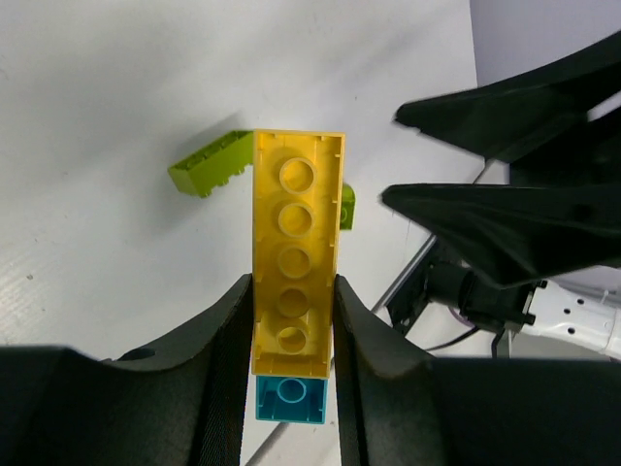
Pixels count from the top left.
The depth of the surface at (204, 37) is 26 centimetres.
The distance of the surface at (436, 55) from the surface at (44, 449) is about 53 centimetres.
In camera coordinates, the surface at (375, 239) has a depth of 46 centimetres.
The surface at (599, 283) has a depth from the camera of 71 centimetres.
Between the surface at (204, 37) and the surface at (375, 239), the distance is 29 centimetres.
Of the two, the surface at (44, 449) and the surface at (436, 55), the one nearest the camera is the surface at (44, 449).
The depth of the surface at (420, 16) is 43 centimetres.
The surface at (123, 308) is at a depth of 26 centimetres.
